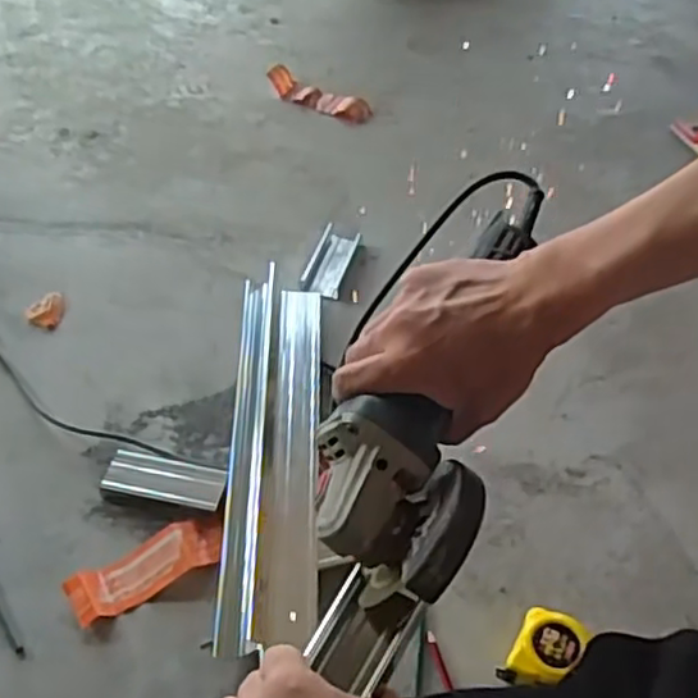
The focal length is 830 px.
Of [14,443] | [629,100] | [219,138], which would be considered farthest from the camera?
[629,100]

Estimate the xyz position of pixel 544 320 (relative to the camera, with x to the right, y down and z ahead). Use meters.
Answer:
(0.116, -0.017, 0.495)

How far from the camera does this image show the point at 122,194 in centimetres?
114.2

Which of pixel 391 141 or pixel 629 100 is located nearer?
pixel 391 141

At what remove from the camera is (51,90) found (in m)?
1.311

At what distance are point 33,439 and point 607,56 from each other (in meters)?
1.186

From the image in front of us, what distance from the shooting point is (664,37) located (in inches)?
61.28

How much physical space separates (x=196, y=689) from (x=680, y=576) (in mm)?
475

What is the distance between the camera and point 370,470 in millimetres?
482

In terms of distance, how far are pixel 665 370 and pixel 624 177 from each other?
40.2 cm

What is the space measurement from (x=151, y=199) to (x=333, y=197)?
9.81 inches

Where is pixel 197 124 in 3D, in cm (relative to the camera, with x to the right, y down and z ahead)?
(-23.0, -34.1, 127.5)

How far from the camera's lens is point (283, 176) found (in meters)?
1.201

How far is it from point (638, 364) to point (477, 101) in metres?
0.565

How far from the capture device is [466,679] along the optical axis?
0.717 metres

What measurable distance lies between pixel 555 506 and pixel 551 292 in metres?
0.442

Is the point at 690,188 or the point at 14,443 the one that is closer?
the point at 690,188

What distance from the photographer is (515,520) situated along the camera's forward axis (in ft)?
2.807

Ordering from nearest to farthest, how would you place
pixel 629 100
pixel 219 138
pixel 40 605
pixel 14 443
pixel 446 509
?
pixel 446 509, pixel 40 605, pixel 14 443, pixel 219 138, pixel 629 100

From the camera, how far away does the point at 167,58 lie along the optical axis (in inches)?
54.73

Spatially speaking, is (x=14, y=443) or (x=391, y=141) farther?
(x=391, y=141)

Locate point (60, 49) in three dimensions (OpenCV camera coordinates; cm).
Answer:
(-47.6, -49.4, 138.4)

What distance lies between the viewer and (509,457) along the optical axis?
89.9 centimetres
